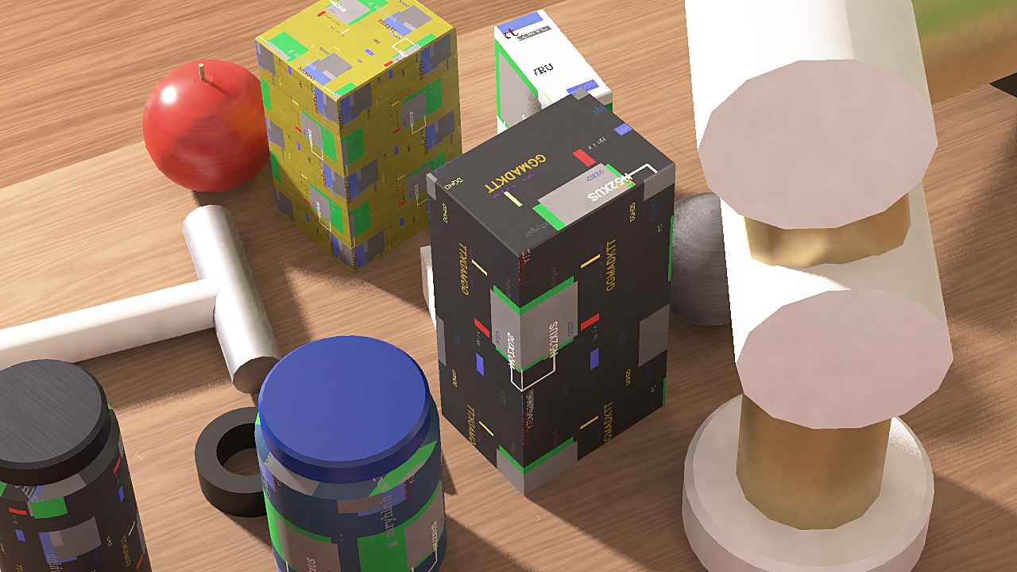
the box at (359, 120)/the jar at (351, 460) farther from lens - The box
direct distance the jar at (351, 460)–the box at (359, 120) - 0.218 m
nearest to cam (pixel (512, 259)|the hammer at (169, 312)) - Pixel (512, 259)
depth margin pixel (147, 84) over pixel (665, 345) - 1.342 m
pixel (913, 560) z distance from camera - 1.062 m
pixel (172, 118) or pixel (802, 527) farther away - Pixel (172, 118)
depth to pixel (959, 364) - 1.156 m
